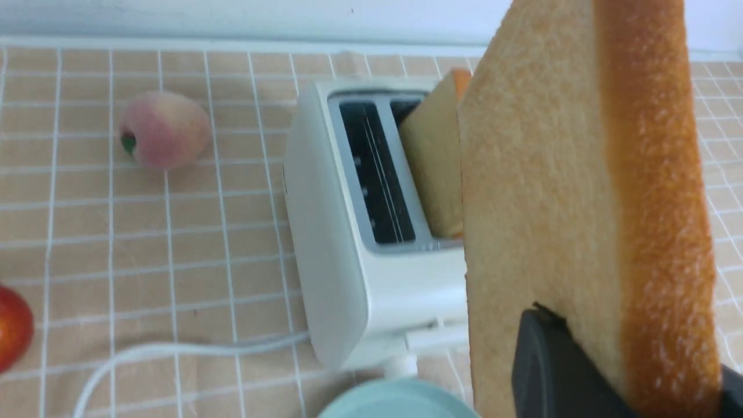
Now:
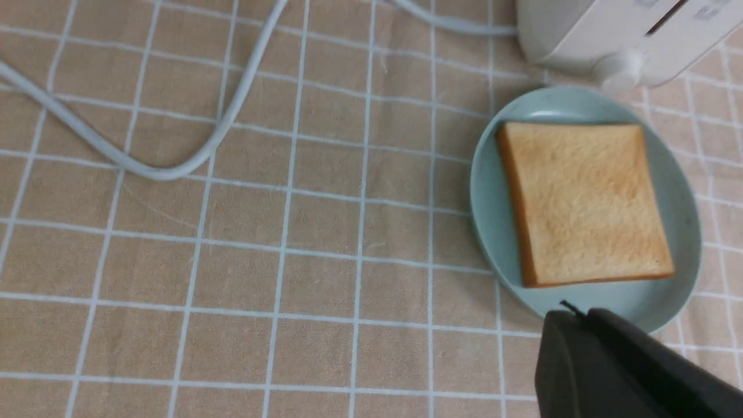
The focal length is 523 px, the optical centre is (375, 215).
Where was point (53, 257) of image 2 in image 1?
out of view
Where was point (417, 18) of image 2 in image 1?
[220, 355]
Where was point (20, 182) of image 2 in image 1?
out of view
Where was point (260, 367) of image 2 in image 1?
out of view
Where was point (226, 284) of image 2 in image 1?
out of view
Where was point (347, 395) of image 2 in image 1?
out of view
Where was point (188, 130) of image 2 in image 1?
out of view
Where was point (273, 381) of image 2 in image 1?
out of view
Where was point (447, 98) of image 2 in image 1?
out of view
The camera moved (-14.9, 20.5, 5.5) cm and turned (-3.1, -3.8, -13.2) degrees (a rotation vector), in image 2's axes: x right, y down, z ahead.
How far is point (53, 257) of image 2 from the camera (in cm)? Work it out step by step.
Same point in image 1: out of view, so can't triangulate
Depth by eye ≈ 27.7 cm
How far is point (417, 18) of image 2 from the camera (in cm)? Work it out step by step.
Same point in image 1: (220, 355)
Lens distortion: small
With the camera's turn undone = (220, 355) rotated by (3.1, 3.8, 13.2) degrees = (235, 289)
Shift in y = 289 − 18 = 271 px
Pixels from centre = 289 − 215 = 74 px
Depth = (focal length × move down − pixels from centre × move ahead) ÷ shift = (523 × 20.5 − 74 × 5.5) ÷ 271 = (10721.5 − 407) ÷ 271 = 10314.5 ÷ 271 = 38.1 cm
